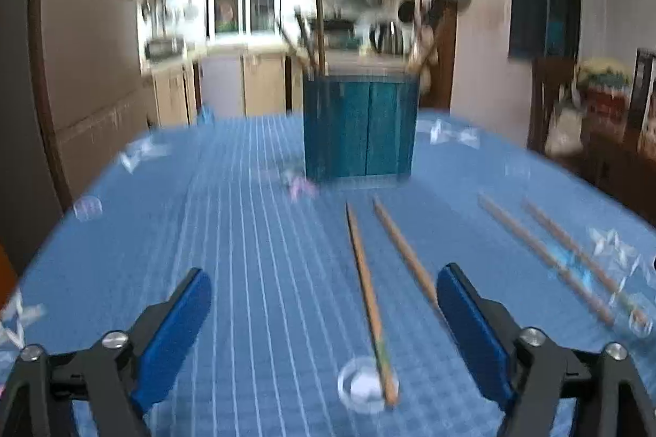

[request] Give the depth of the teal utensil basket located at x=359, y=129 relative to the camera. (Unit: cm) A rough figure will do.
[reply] 38
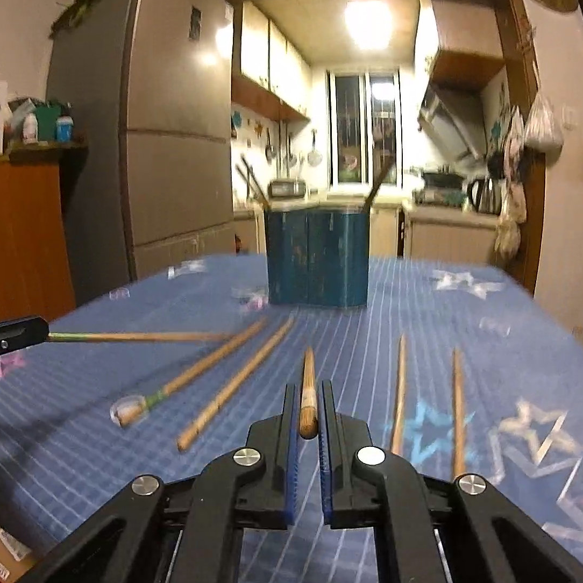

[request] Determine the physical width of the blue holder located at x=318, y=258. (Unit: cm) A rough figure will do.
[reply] 14
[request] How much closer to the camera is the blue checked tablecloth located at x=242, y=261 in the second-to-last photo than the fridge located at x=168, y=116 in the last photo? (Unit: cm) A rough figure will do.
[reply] 59
